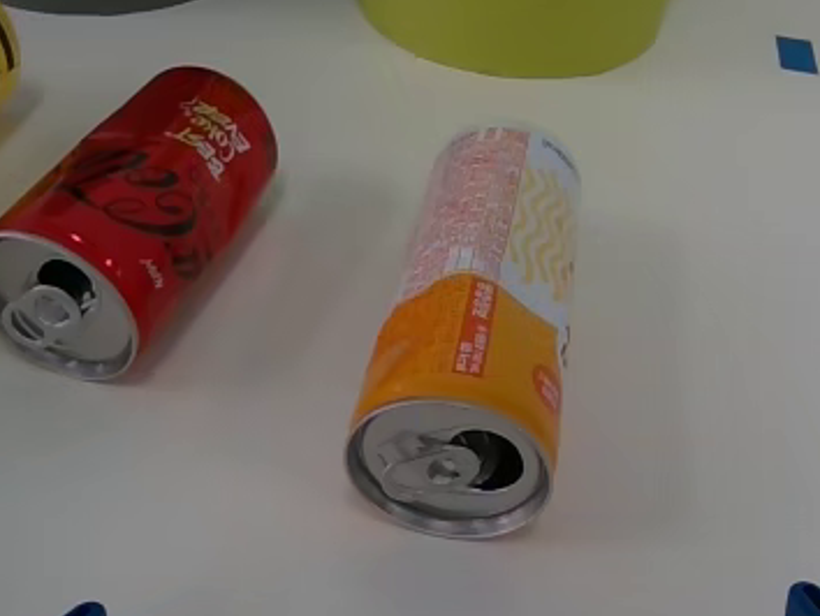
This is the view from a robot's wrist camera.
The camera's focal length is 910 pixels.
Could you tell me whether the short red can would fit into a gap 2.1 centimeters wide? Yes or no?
No.
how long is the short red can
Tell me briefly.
11.1 centimeters.
